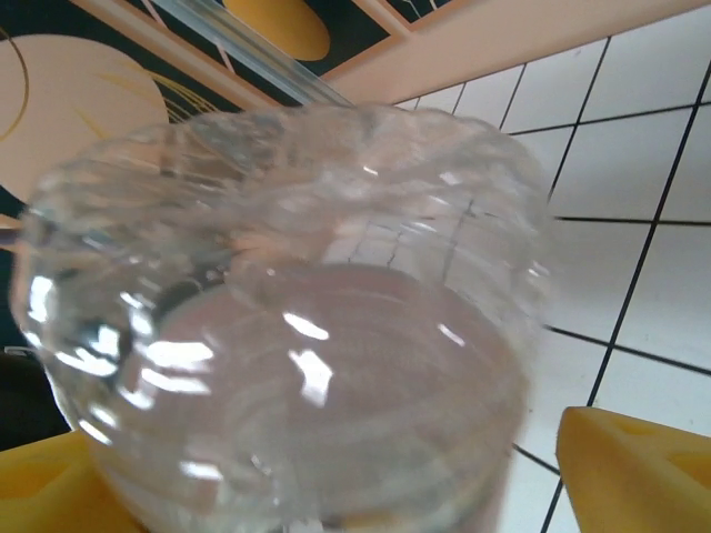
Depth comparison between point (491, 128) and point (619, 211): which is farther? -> point (491, 128)
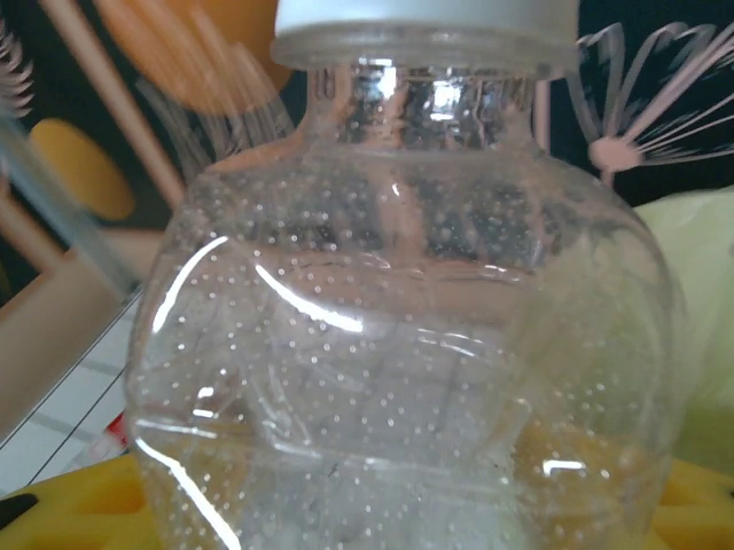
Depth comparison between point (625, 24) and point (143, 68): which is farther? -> point (143, 68)
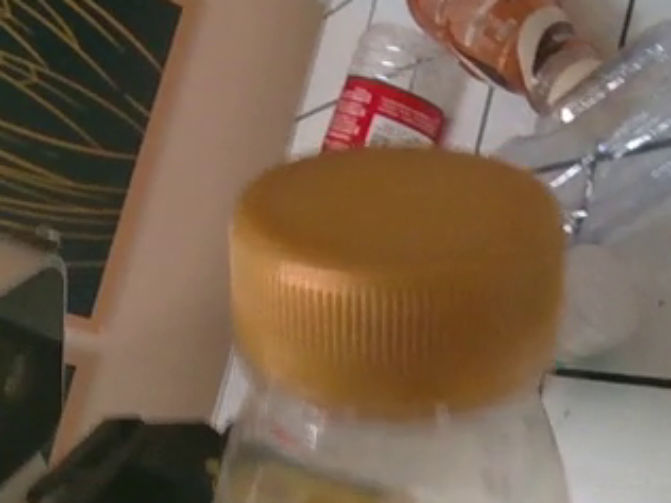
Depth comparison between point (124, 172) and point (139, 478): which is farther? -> point (124, 172)
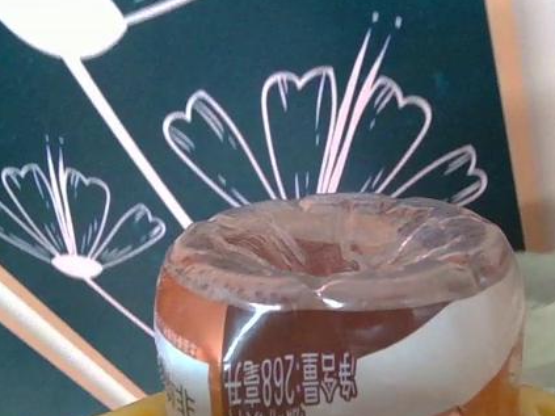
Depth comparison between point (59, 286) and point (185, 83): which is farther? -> point (59, 286)
